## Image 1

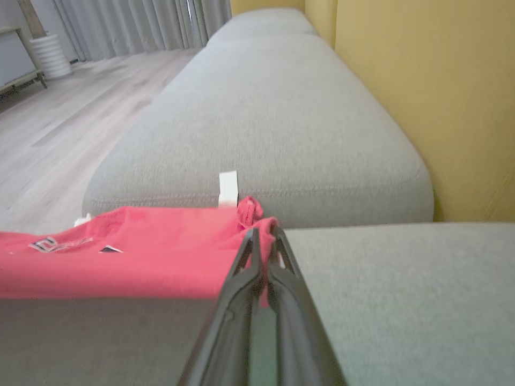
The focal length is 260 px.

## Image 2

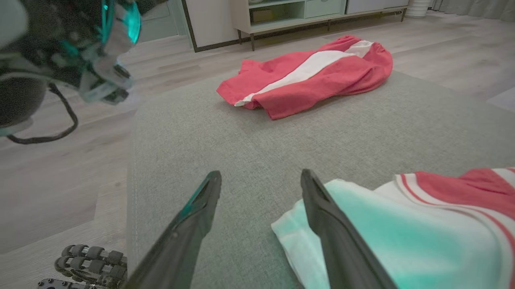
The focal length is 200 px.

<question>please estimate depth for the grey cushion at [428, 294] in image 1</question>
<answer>18.9 centimetres</answer>
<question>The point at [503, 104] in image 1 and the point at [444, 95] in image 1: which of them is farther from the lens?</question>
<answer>the point at [444, 95] in image 1</answer>
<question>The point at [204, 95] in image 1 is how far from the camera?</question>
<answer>60.8 centimetres</answer>
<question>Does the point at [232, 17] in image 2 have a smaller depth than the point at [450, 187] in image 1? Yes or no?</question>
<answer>no</answer>
